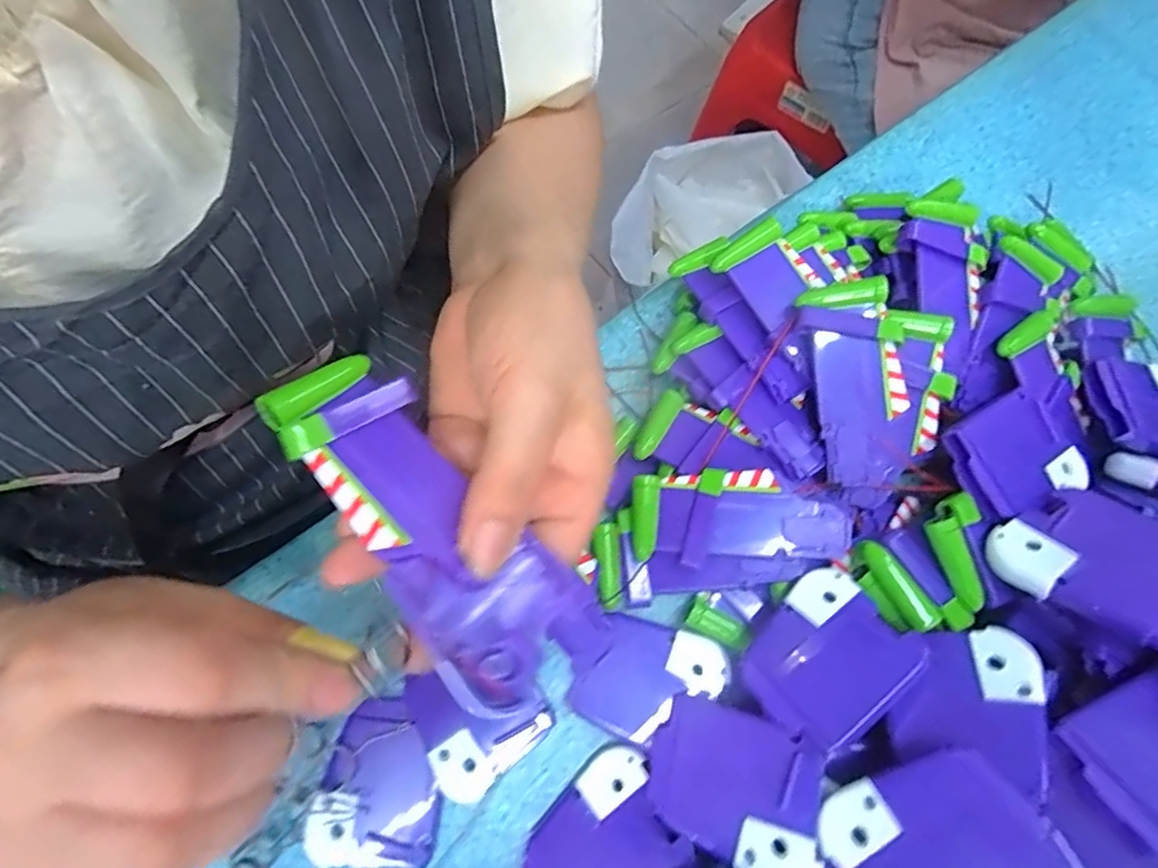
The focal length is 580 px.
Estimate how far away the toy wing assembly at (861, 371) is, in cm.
26.4
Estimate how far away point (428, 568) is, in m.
0.18
